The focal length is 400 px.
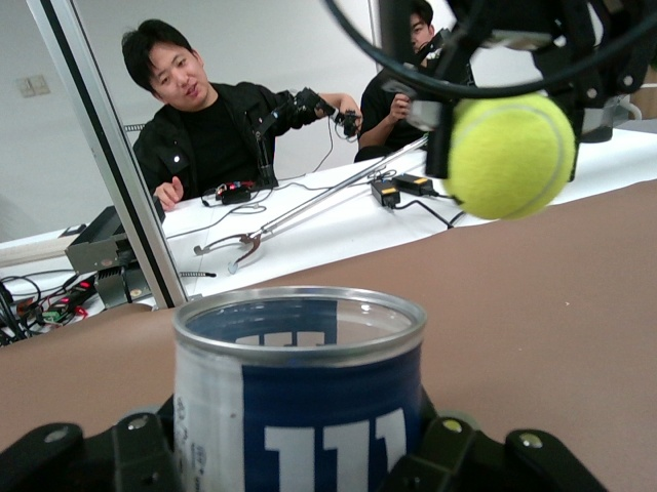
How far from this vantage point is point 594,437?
321 millimetres

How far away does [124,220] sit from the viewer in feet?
1.784

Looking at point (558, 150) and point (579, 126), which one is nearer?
point (558, 150)

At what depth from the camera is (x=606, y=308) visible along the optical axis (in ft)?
1.507

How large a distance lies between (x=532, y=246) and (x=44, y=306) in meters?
0.836

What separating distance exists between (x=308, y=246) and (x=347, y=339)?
24.85 inches

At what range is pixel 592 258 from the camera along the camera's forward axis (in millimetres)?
554

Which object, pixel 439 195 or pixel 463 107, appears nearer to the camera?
pixel 463 107

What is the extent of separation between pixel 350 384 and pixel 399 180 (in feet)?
3.012

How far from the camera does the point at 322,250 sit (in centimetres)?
74.7

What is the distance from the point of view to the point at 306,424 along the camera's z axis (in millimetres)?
87

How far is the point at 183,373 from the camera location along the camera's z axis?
0.100m

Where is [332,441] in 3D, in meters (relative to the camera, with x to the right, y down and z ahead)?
(0.000, 0.042, 0.088)

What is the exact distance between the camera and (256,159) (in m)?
1.390

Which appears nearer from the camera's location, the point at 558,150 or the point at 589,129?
the point at 558,150

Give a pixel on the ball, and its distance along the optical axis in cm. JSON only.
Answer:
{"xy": [510, 155], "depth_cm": 21.6}

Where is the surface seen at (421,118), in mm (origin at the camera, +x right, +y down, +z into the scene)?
(54, -79, 239)

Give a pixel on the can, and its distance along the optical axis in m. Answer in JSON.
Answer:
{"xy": [299, 379], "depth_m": 0.086}

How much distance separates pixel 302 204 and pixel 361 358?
86.2cm
